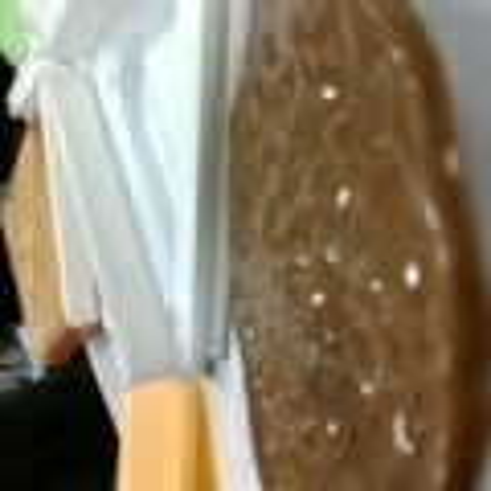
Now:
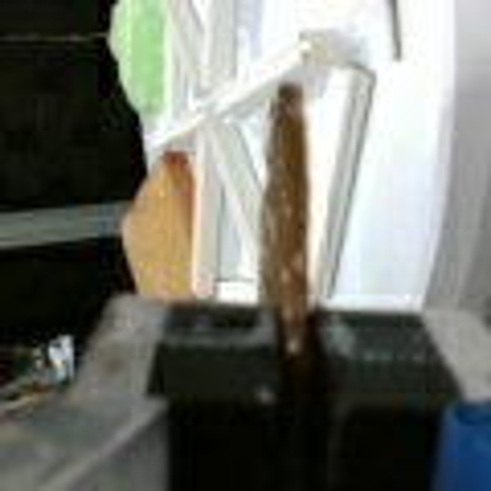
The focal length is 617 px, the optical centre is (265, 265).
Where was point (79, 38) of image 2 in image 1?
out of view
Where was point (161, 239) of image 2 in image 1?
[37, 237]
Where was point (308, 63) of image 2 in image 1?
out of view
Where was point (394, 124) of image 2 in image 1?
hidden
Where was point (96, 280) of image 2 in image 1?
hidden
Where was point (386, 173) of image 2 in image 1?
hidden
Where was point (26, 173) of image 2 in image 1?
out of view
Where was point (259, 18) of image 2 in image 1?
out of view
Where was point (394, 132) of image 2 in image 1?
hidden
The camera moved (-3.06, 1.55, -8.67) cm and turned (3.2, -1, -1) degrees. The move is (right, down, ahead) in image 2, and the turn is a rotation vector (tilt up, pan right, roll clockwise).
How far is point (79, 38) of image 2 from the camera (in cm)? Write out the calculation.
In image 1: out of view, so can't triangulate
Depth: about 71.4 cm
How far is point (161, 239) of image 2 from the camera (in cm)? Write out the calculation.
In image 1: (37, 237)
Lens distortion: small
Corrected for the turn = (37, 237) rotated by (-3.2, 1, 1) degrees = (50, 268)
Disparity in x = 50 - 161 = -111 px
Pixels from centre = 50 - 265 = -215 px
Depth = (focal length * move right - pixels from centre * move ahead) / disparity = (617 * (-3.06) - (-215) * (-8.67)) / (-111) = (-1888.02 - 1864.05) / (-111) = -3752.07 / (-111) = 33.8 cm
